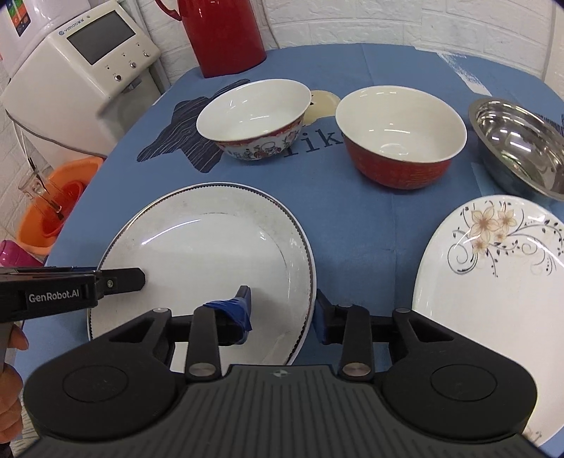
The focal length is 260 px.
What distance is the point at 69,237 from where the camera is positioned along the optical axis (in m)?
0.27

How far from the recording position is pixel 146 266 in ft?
0.58

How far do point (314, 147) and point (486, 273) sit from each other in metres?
0.20

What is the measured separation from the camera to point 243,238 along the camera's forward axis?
0.17 m

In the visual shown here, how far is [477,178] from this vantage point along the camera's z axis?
19.5 cm

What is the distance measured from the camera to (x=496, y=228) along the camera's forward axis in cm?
15.0

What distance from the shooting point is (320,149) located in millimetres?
253

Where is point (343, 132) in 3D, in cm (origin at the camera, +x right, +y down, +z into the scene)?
(4.5, -7.0, 17.9)

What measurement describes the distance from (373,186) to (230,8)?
0.41 metres

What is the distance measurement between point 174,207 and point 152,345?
141mm

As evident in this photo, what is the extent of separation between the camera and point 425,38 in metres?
0.38

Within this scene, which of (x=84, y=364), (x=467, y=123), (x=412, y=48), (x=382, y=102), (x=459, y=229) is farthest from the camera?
(x=412, y=48)

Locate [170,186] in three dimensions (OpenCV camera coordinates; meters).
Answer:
(-0.124, -0.048, 0.272)

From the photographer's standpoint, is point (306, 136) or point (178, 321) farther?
point (306, 136)

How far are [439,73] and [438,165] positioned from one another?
1.020ft

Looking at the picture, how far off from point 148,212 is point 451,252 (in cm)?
22.0

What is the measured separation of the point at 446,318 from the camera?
0.14 metres

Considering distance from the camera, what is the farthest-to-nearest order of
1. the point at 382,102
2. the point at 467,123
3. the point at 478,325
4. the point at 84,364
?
the point at 467,123
the point at 382,102
the point at 478,325
the point at 84,364

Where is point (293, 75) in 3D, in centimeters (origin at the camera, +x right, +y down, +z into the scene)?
(2.0, -24.4, 36.9)

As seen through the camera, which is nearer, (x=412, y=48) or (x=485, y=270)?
(x=485, y=270)

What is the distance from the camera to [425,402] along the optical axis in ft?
0.14

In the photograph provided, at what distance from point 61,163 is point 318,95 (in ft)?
2.42
